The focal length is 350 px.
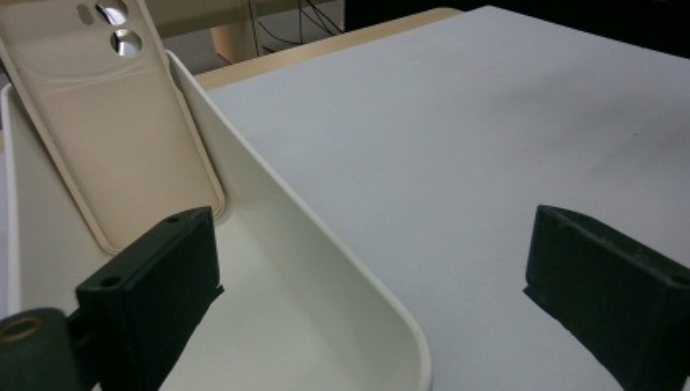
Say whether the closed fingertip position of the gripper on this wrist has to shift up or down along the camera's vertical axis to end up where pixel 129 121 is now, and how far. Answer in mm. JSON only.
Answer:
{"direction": "up", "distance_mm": 57}

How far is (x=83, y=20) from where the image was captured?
0.222m

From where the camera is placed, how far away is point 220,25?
1.560 m

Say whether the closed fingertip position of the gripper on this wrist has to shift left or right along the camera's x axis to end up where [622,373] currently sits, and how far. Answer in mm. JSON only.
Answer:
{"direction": "right", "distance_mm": 43}

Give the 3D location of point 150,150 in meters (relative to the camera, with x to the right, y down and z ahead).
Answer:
(-0.136, -0.031, 0.247)

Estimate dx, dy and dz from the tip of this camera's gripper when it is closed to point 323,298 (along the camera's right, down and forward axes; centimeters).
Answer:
(-2.0, 4.2, 5.3)

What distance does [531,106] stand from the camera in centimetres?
37.2

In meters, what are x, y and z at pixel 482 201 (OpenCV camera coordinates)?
(0.107, 0.005, 0.269)

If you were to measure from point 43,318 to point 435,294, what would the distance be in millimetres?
192

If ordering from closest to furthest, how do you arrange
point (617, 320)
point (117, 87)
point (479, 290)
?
point (617, 320) < point (479, 290) < point (117, 87)

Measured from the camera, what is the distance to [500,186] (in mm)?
281

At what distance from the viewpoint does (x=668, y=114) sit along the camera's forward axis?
1.169 feet

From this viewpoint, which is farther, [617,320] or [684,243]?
[684,243]

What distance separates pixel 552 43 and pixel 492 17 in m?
0.124

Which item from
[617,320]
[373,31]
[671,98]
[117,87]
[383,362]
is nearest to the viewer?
[617,320]

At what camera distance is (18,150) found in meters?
0.178

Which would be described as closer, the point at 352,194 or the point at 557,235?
the point at 557,235

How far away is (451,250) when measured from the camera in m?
0.236

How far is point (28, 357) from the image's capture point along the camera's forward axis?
0.048m

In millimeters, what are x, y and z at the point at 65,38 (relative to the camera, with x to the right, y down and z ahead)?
(-173, -98, 218)

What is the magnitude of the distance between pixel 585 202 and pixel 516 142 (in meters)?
0.083

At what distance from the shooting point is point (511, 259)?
0.230 meters

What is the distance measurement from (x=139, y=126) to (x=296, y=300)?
16.2 cm

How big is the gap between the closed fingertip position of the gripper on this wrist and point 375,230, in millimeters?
138

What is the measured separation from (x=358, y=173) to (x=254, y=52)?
5.326 ft

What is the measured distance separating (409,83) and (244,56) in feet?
5.324

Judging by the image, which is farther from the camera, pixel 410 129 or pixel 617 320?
pixel 410 129
